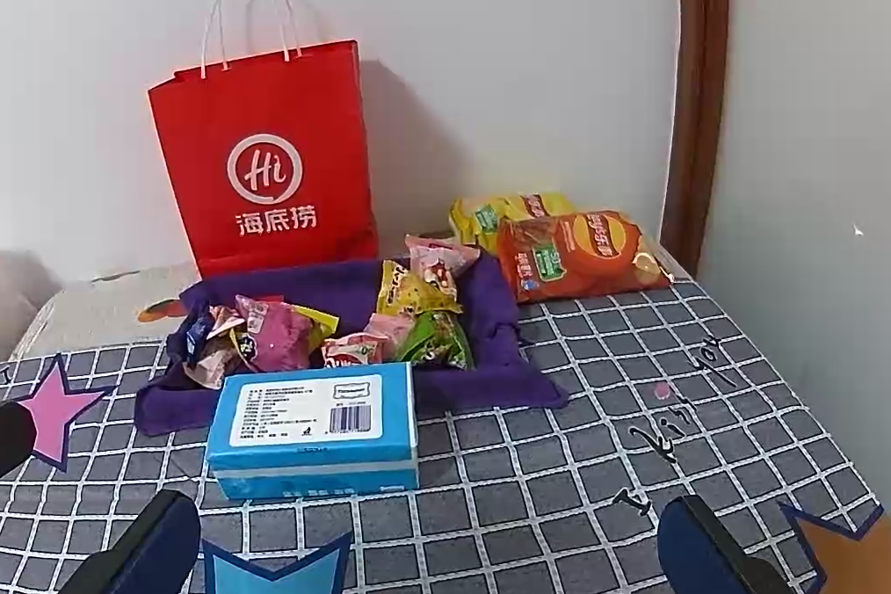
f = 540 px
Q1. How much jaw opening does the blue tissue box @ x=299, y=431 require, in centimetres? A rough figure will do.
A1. Maybe 10 cm.

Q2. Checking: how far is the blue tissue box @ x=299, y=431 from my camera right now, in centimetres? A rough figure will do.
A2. The camera is 38 cm from the blue tissue box @ x=299, y=431.

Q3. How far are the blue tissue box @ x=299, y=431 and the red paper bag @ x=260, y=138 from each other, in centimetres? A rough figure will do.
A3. The distance is about 33 cm.

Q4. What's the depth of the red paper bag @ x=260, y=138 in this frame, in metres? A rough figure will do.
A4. Approximately 0.53 m.

